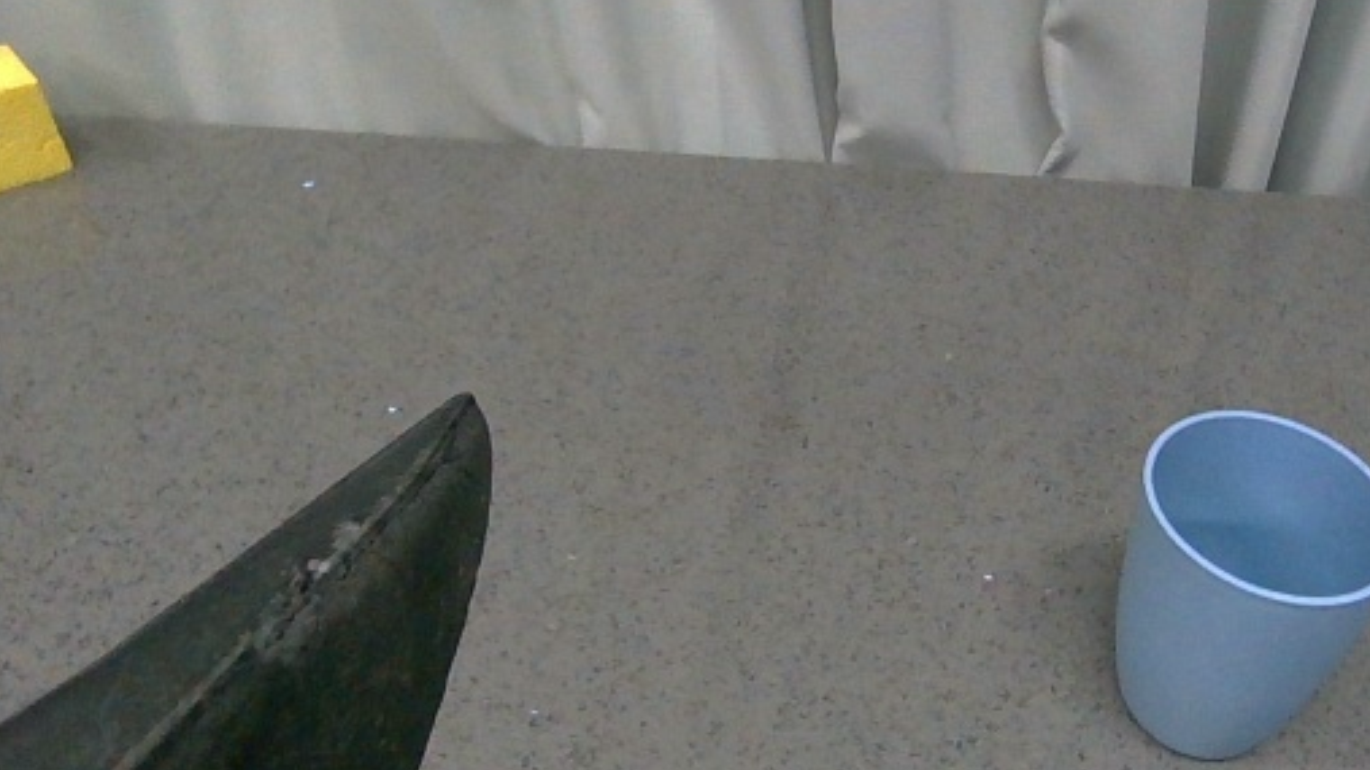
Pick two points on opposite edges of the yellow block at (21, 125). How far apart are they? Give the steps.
True size ≈ 7.5 cm
Edges: (21, 58), (21, 187)
Size in the image = 187 − 58 = 129 px
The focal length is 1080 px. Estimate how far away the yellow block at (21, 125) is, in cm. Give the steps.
Distance from the camera = focal length × true size / size in the image = 1080 × 7.5 / 129 = 62.8 cm
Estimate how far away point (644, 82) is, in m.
0.67
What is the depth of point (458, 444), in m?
0.09
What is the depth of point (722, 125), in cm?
68.6
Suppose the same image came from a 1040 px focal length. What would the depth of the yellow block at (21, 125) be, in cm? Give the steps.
Distance from the camera = focal length × true size / size in the image = 1040 × 7.5 / 129 = 60.5 cm
